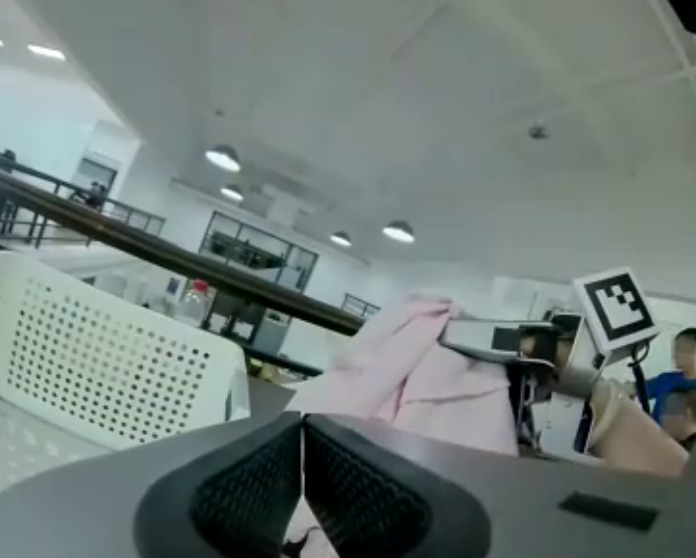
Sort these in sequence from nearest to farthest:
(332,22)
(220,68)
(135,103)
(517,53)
1. (517,53)
2. (332,22)
3. (135,103)
4. (220,68)

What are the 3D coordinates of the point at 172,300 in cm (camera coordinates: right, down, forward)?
(-469.0, 60.1, 695.7)

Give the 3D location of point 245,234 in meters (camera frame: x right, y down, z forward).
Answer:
(-2.584, -1.139, 7.054)

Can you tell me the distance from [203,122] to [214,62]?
1.79 meters

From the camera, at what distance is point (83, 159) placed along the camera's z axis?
3745 millimetres

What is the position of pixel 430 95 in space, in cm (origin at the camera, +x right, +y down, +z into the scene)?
(104.8, -217.5, 315.4)

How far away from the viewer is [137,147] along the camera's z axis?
4.11m

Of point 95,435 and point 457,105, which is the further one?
point 457,105

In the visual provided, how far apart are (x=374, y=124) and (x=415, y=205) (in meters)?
2.15

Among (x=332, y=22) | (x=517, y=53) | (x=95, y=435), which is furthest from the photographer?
(x=332, y=22)

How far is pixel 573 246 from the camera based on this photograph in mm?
3237

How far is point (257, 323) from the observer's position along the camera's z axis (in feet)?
26.60

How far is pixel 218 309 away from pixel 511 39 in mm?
8261

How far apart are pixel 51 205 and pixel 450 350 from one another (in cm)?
107.1

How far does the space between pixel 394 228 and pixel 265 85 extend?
2957 millimetres

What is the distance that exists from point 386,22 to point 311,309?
3.06 meters

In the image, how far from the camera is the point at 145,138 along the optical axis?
12.374 ft

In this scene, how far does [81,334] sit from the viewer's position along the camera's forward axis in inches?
11.33

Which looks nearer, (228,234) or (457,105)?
(457,105)

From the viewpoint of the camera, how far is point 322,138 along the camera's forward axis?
455.9cm

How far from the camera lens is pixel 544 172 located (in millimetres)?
3585

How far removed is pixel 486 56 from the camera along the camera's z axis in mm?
2369

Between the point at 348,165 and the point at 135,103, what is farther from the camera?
the point at 348,165
